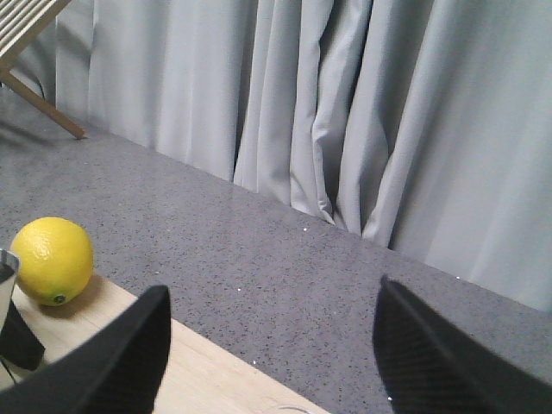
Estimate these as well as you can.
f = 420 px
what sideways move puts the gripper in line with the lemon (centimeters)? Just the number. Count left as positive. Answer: +18
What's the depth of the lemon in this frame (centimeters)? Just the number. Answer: 35
